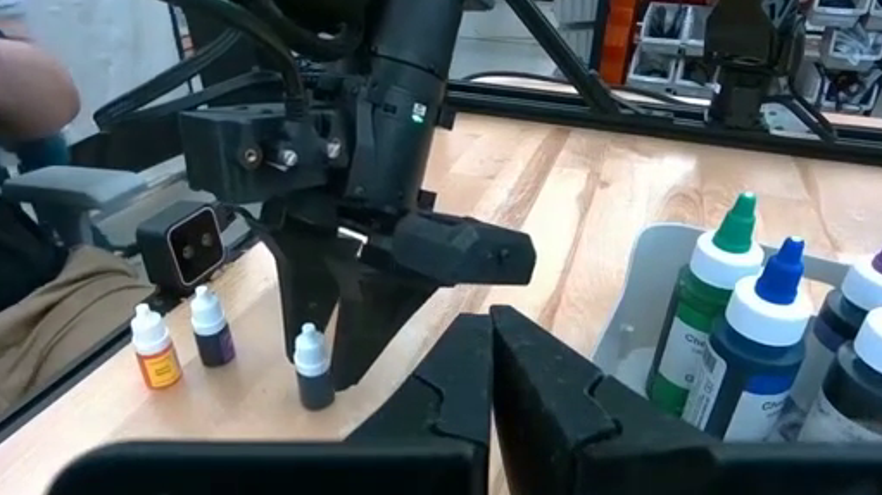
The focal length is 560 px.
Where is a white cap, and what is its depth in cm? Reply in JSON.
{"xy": [311, 345], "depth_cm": 27.8}
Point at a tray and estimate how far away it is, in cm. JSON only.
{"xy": [622, 356], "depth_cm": 30.4}
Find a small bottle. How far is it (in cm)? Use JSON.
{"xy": [152, 345], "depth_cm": 28.9}
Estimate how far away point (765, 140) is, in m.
0.598
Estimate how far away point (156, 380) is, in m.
0.298
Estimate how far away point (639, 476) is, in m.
0.046
